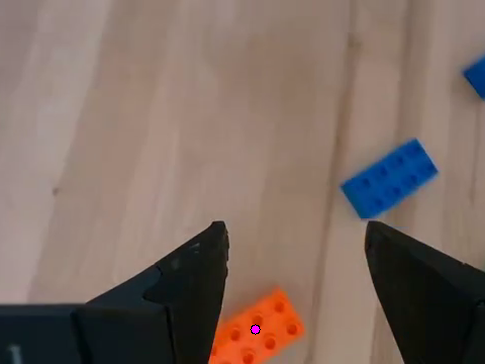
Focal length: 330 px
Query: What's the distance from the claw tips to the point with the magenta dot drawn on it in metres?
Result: Estimated at 0.117 m.
